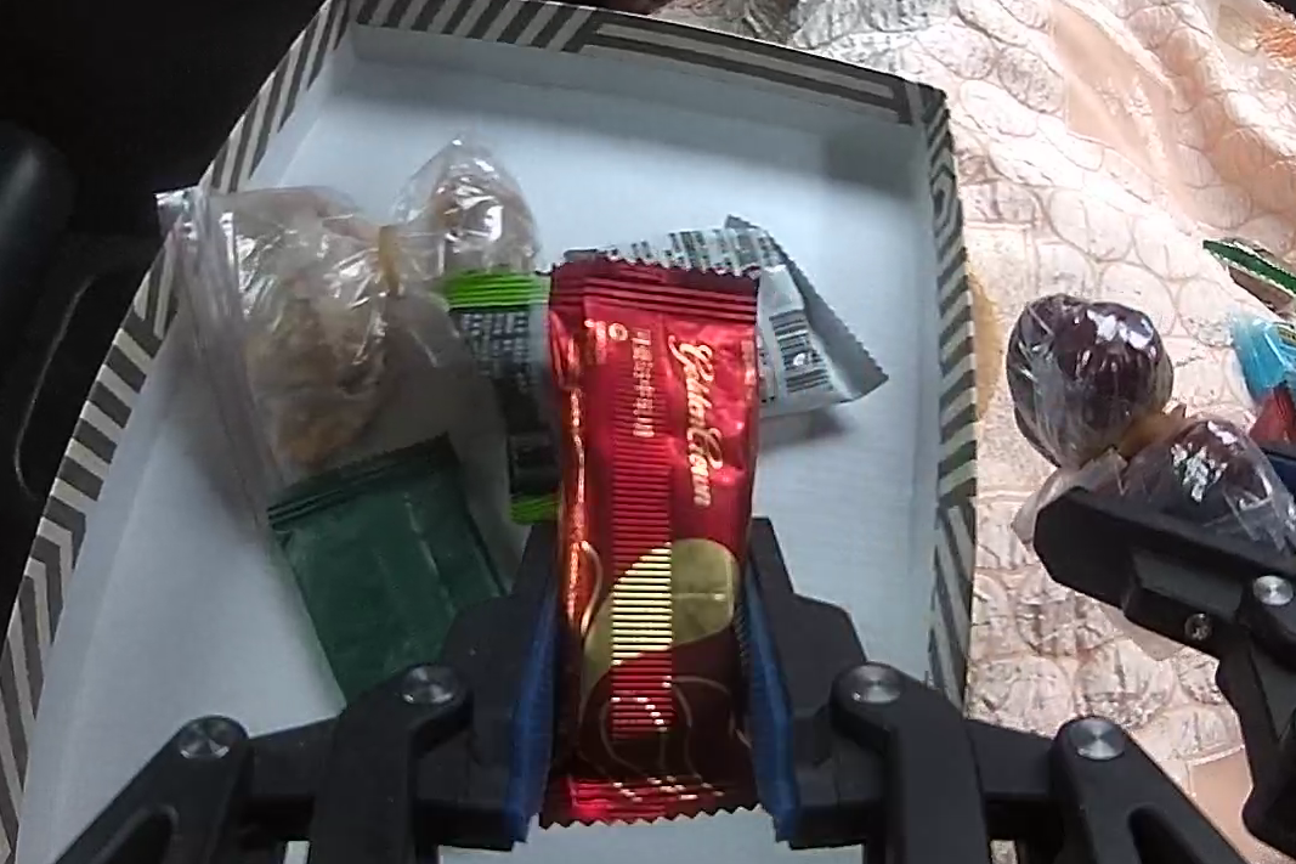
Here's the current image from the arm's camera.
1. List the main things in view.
A gripper holding a wrapped snack, a patterned box with several packets and a clear bag in it, dark round items in clear wrap, another black gripper part, and a patterned cloth.
2. Compare the depth of the white printed packet at pixel <780, 317> and the flat dark green packet at pixel <379, 560>. Which is farther?
white printed packet
3. To pick up the red foil bar at pixel <652, 487>, how wide is it across (cm)? Number only.
2.7
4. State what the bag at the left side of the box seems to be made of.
Clear plastic
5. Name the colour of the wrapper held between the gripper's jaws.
Red with gold
